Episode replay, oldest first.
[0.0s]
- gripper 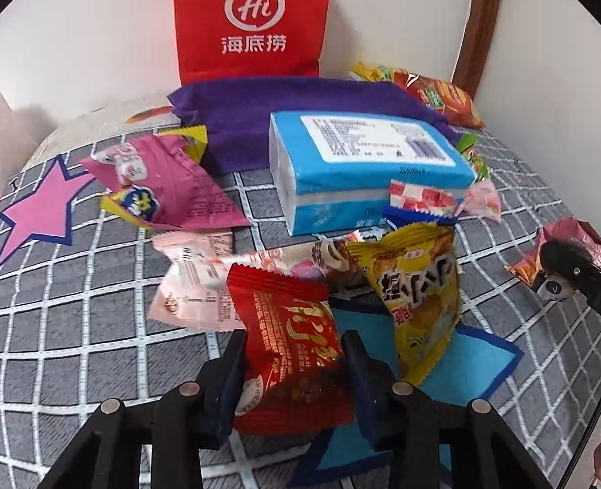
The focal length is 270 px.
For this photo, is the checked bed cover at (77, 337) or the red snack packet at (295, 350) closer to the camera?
Pretty sure it's the red snack packet.

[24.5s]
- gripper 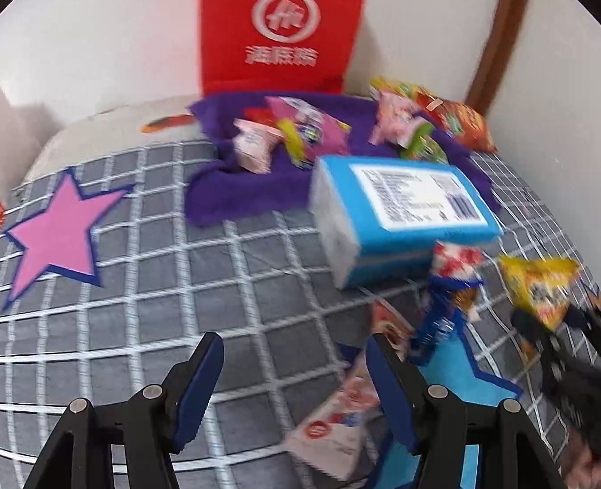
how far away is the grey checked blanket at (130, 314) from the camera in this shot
Roughly 15.7cm from the viewpoint.

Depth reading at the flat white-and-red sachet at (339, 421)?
13.2cm from the camera.

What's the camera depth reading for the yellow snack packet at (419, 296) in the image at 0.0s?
Roughly 11.6cm.

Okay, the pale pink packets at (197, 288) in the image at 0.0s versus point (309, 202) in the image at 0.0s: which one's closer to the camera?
The pale pink packets at (197, 288) in the image at 0.0s is in front.

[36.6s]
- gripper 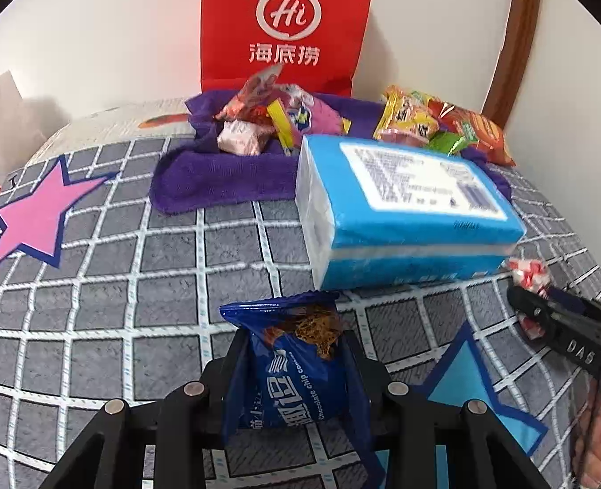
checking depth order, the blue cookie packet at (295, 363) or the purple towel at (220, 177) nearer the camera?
I'd say the blue cookie packet.

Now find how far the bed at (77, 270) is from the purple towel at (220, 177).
That's roughly 12.0cm.

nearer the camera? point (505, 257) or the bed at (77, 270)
Pretty sure it's the bed at (77, 270).

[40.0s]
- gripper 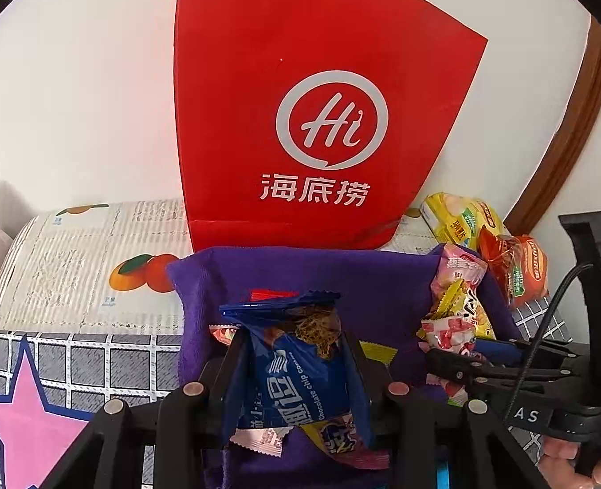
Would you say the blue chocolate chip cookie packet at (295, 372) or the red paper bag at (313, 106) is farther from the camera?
The red paper bag is the farther one.

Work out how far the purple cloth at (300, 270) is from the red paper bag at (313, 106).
About 14.4cm.

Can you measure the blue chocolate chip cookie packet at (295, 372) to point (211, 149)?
Best guess: 16.4cm.

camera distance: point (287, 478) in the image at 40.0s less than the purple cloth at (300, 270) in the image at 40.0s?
Yes.

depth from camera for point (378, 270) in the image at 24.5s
Depth: 18.6cm.

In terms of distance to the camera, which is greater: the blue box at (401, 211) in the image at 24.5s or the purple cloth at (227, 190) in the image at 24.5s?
My answer is the purple cloth.

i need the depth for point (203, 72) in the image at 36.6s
Maybe 30.5cm.

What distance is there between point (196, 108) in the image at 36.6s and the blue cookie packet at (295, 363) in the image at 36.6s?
30.8cm

